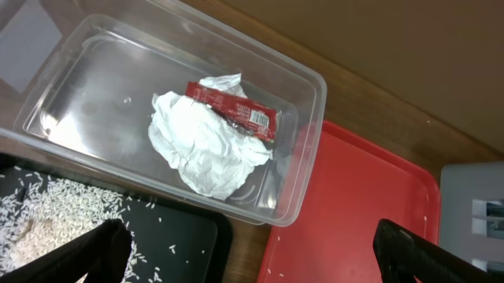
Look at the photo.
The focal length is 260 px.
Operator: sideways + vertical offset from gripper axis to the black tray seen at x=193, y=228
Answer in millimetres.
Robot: 73 mm to the left, then 162 mm down.
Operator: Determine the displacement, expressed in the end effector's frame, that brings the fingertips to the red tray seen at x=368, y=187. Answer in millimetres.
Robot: 190 mm to the right, then 179 mm down, then 273 mm forward.
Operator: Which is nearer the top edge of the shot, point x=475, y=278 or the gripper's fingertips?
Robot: The gripper's fingertips.
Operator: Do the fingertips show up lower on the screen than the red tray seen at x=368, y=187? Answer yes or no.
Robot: Yes.
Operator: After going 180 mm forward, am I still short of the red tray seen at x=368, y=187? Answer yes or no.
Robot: Yes.
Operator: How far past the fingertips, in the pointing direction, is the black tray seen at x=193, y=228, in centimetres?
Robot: 17 cm.
